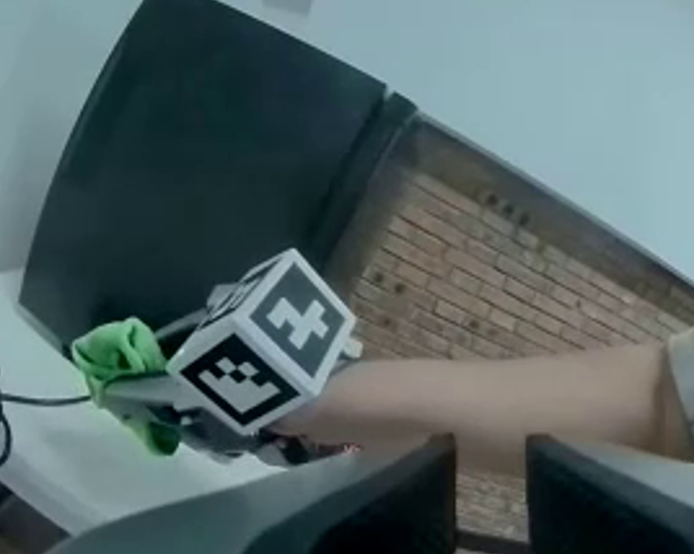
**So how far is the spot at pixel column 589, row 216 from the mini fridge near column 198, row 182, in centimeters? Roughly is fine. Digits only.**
114

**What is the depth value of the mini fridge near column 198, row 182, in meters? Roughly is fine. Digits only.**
0.44

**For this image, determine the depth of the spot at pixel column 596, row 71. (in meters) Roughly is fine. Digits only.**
0.99

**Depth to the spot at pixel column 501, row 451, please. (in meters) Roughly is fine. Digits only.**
0.24

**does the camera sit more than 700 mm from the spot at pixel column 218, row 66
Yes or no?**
No.

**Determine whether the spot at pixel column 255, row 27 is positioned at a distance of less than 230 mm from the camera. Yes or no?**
No.

